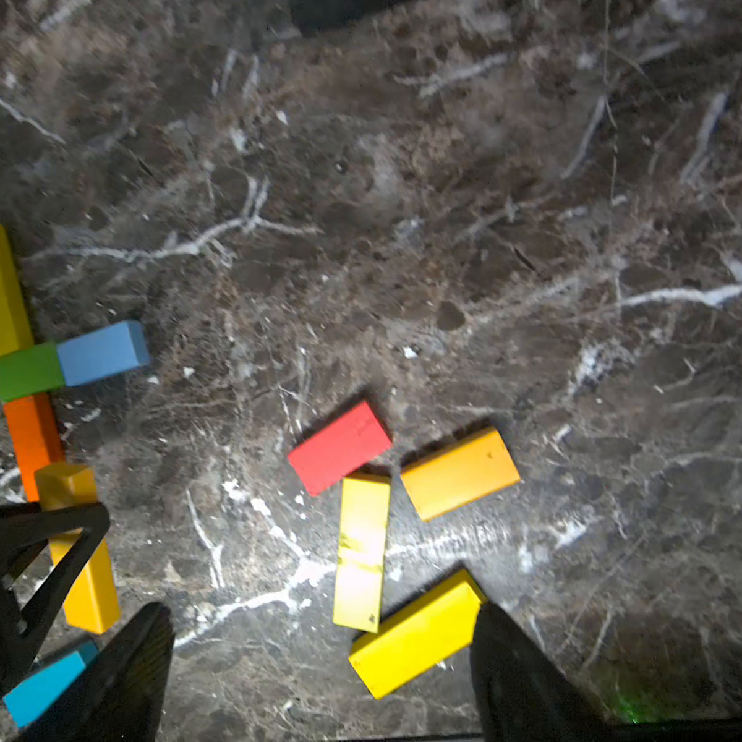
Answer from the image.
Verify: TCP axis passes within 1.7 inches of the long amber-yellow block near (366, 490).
no
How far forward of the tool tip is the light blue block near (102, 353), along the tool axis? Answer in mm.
197 millimeters
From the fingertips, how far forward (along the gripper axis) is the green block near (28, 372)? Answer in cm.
20.5 centimeters
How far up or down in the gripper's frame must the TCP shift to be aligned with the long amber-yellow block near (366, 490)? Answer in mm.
down: 82 millimeters
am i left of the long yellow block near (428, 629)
yes
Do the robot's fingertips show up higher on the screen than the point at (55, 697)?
yes
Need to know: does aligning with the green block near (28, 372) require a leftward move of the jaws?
yes
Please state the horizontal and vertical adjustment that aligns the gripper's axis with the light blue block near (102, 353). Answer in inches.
left: 5.8 inches, then down: 1.0 inches
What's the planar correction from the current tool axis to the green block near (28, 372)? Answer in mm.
left: 210 millimeters, then down: 42 millimeters
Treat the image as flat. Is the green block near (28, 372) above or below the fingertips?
above
